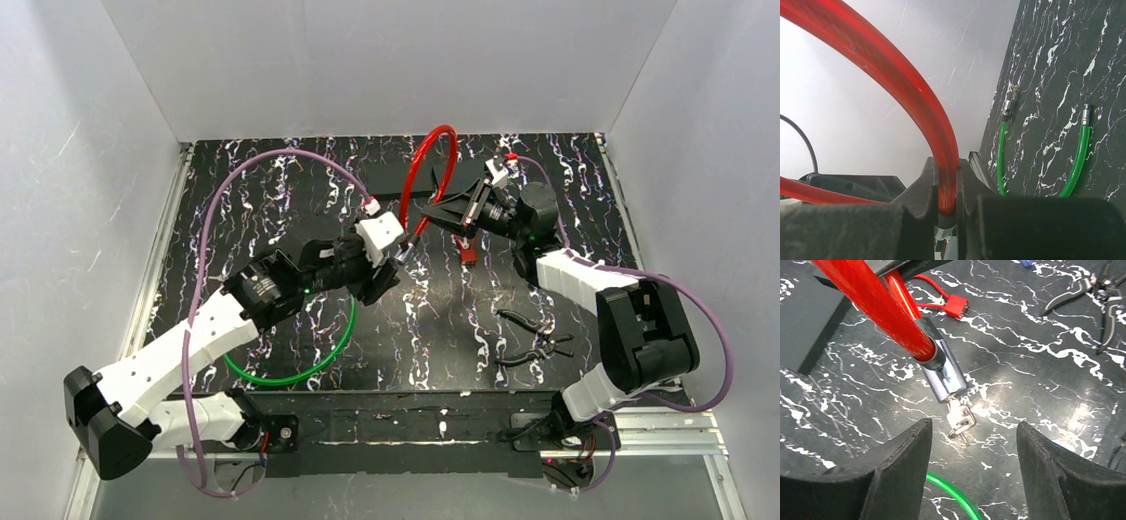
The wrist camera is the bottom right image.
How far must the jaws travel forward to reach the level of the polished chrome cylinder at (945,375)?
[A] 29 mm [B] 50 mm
A
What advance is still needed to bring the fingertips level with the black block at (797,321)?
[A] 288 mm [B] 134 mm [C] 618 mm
A
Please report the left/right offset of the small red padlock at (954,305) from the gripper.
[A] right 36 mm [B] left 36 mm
B
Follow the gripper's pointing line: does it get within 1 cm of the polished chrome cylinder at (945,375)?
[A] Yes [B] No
B
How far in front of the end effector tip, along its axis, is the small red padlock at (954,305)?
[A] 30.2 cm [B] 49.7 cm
A
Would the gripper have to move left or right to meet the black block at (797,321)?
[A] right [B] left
B
